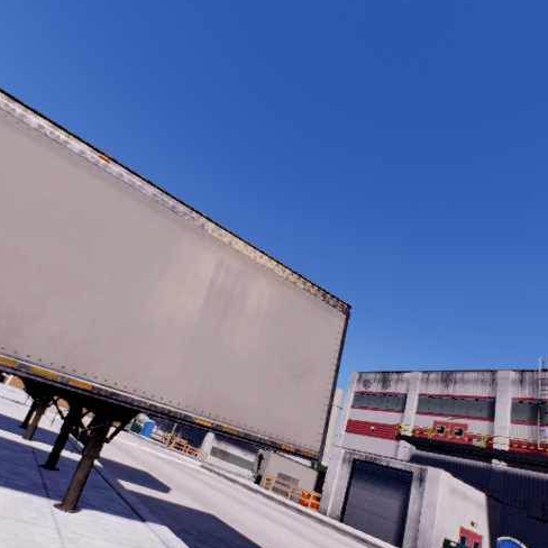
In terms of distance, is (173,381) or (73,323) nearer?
(73,323)

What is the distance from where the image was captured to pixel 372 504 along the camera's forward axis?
2342 cm

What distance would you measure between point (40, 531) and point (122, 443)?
964 inches

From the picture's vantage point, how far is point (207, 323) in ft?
16.6

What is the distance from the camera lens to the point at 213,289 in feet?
17.2

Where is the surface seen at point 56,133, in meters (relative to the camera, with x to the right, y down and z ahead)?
(-2.65, -1.70, 4.46)

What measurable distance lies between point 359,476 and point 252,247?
25.5 meters

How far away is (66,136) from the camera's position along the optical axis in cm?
457

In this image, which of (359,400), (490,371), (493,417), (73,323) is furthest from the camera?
(359,400)

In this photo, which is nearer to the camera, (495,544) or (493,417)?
(495,544)

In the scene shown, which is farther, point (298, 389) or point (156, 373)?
point (298, 389)

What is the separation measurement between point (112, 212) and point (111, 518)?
3770 mm

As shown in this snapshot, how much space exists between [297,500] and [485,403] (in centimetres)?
1751

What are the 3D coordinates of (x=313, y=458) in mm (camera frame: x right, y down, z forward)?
(635, 2978, 5573)

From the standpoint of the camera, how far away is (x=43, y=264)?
4030mm

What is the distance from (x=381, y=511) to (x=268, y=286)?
2394cm

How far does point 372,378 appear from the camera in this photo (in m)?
39.5

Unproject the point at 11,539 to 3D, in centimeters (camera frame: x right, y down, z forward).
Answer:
(-199, 202, 254)

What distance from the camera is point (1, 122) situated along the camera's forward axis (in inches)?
163

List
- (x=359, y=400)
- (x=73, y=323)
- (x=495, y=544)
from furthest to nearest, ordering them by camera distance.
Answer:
(x=359, y=400), (x=495, y=544), (x=73, y=323)

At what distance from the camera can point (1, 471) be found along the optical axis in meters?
4.29

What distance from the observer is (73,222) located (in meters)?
4.33

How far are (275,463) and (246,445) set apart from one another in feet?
76.1
